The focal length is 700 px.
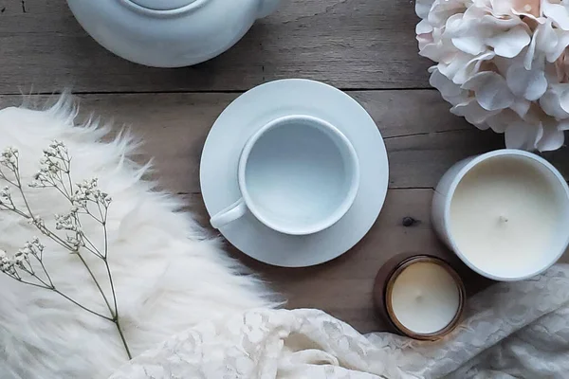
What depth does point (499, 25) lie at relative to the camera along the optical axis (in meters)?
0.69

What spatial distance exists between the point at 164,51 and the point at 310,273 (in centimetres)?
30

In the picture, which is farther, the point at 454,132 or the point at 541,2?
the point at 454,132

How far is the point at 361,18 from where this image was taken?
82 centimetres

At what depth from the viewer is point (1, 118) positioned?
2.45 ft

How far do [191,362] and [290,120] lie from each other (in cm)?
27

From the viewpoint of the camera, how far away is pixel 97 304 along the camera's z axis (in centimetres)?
72

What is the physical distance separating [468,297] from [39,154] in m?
0.51

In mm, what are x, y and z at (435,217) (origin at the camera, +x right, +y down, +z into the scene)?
(172, 32, 798)

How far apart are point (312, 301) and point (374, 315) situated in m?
0.07

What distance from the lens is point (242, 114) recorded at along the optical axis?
0.77 metres

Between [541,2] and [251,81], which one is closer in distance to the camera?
[541,2]

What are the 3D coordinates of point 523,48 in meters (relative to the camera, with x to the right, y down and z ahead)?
(0.24, -0.14, 0.69)

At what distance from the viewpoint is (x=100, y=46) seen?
2.62 ft

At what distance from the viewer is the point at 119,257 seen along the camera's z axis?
74 cm

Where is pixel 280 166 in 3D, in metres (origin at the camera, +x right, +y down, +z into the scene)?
(0.00, -0.03, 0.79)

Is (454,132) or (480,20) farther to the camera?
(454,132)

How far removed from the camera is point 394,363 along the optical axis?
792 millimetres

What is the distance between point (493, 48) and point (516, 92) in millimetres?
52

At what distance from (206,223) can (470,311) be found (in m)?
0.32

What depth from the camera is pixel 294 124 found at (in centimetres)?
77
